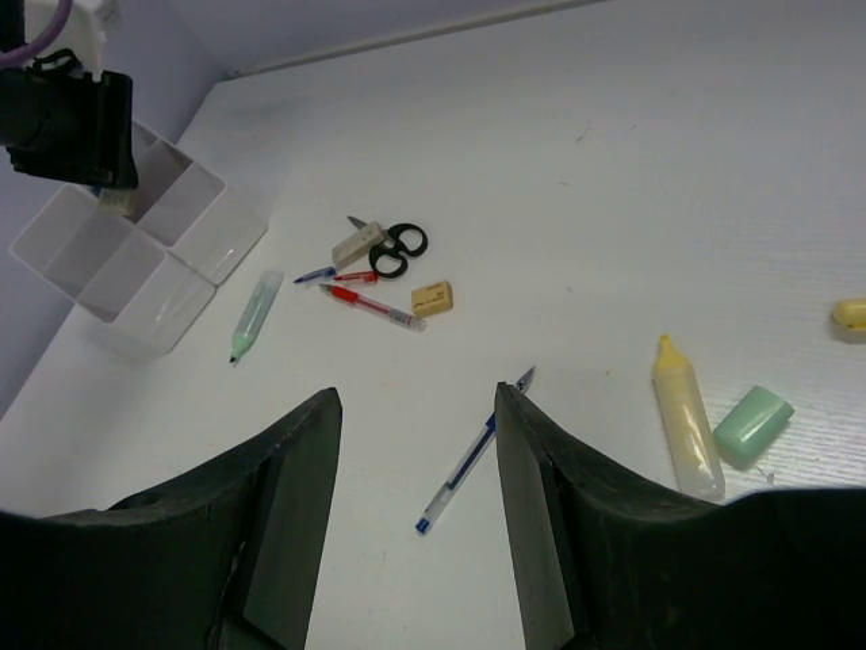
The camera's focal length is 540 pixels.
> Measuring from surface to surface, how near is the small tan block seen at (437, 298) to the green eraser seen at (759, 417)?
212 millimetres
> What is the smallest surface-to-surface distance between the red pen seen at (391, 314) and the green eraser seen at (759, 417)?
227 millimetres
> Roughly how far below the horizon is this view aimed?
51°
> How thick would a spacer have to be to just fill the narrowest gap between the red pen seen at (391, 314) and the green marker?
63 millimetres
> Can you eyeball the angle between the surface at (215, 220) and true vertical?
1°
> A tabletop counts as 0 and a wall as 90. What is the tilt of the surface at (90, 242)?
78°
